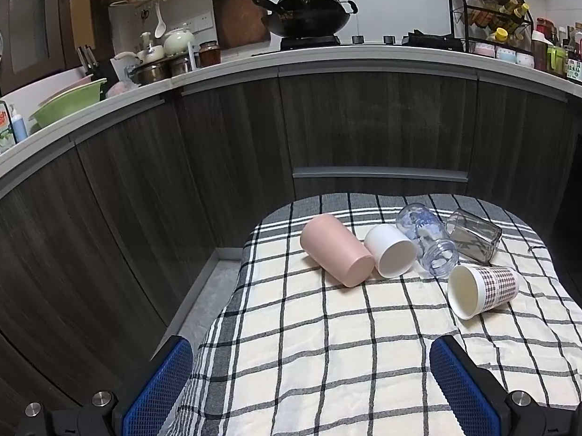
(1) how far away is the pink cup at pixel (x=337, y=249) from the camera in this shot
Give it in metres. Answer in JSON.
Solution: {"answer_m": 0.408}
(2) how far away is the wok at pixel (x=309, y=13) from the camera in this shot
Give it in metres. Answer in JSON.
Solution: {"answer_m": 0.707}
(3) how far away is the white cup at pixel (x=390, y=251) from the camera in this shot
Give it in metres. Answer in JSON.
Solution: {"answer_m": 0.400}
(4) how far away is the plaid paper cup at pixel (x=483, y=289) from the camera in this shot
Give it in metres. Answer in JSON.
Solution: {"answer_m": 0.314}
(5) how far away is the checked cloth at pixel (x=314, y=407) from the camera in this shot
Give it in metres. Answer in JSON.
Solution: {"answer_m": 0.282}
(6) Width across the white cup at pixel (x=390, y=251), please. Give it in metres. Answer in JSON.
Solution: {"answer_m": 0.060}
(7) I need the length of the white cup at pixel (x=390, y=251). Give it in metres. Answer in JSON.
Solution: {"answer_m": 0.086}
